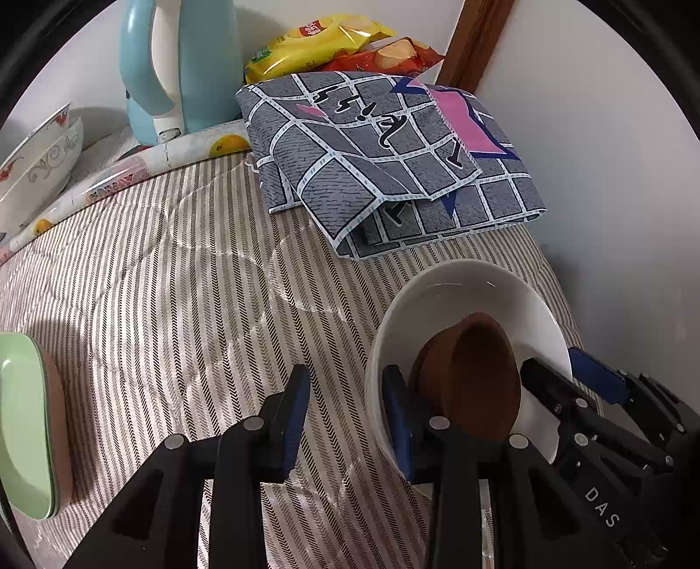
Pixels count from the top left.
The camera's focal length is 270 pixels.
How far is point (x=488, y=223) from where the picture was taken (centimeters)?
~21.5 cm

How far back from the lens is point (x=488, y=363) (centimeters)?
~11.6 cm

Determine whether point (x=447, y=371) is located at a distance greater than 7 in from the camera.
no

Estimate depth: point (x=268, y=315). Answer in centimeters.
~16.1 cm

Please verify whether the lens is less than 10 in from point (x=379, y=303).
yes

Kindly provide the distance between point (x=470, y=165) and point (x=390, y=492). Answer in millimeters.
~267 mm

